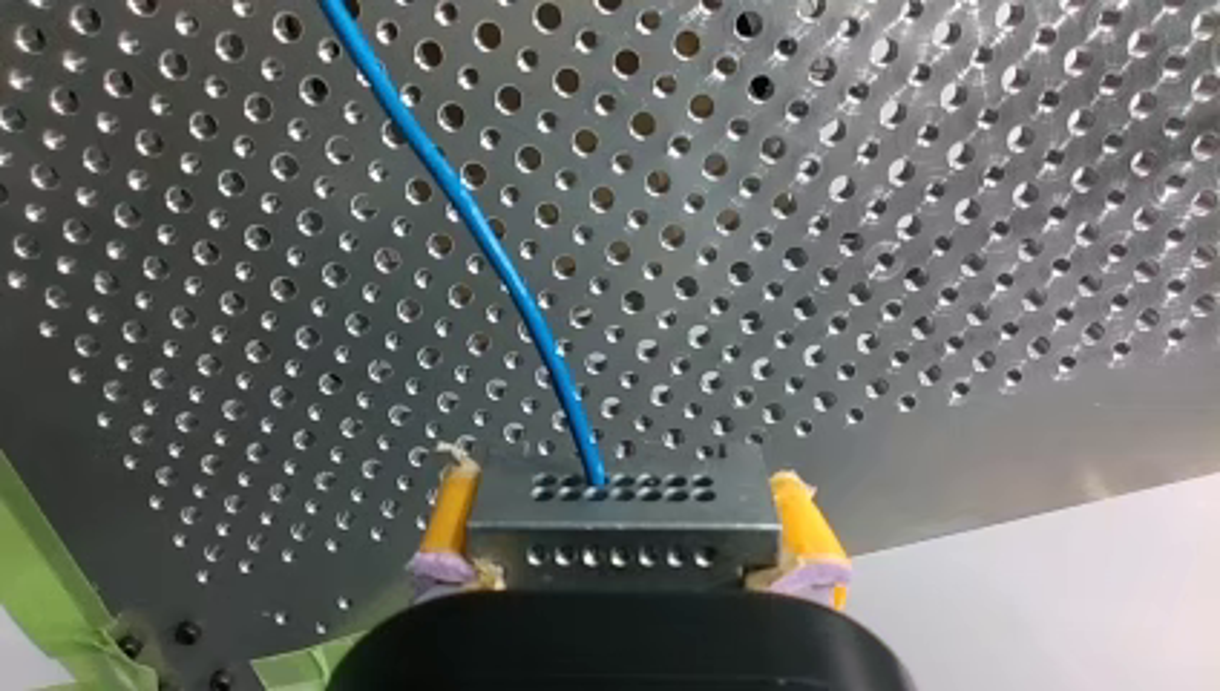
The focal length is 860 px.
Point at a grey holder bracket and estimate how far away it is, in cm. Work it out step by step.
Position in the image: (671, 531)
Edges: (469, 530), (776, 515)
Size in the image = √((776 - 469)² + (530 - 515)²) = 307 px
Physical size ≈ 4.0 cm
Depth = focal length × physical size / size in the image = 860 × 4.0 / 307 = 11.2 cm
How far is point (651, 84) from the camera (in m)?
0.284
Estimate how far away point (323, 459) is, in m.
0.347
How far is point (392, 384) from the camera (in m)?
0.332
